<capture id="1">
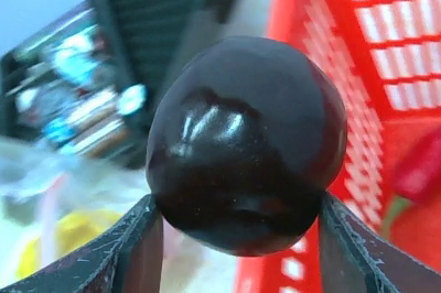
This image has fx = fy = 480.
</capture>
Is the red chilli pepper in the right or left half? Right
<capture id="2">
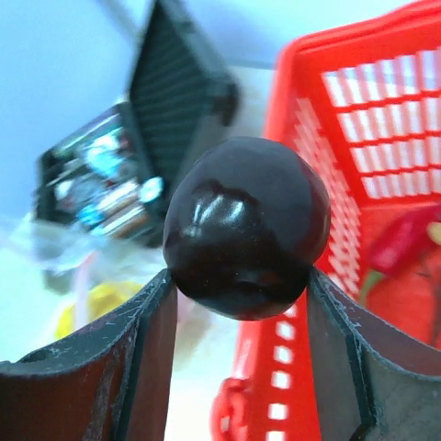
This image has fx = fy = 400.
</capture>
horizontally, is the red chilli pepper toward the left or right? Right
